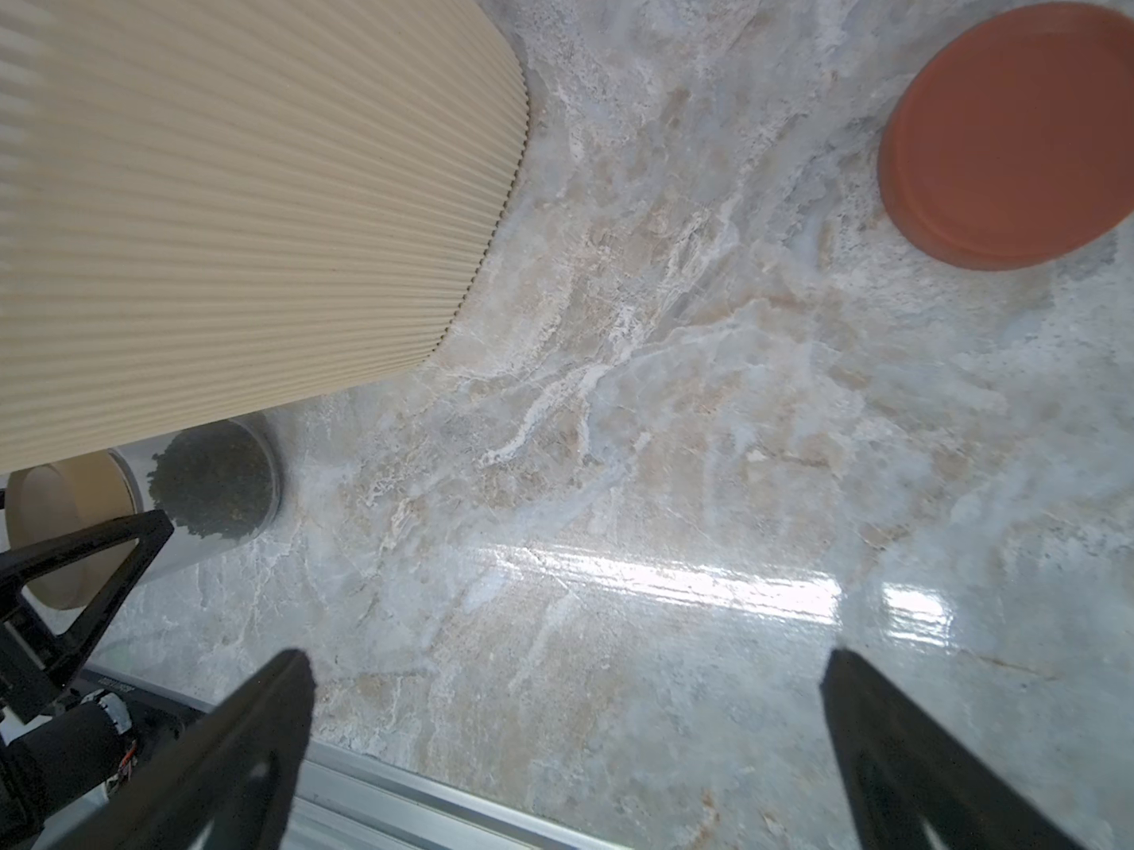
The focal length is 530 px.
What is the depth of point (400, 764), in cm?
34.7
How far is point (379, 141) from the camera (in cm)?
19.1
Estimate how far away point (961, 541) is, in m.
0.220
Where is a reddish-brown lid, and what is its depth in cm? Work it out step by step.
Position in the image: (1035, 123)
Endpoints: (961, 34), (1096, 236)
Size in pixels = sqrt((1096 - 961)**2 + (236 - 34)**2) = 243 px
Real size ~ 8.3 cm
Depth = focal length * real size / size in pixels = 530 * 8.3 / 243 = 18.1 cm
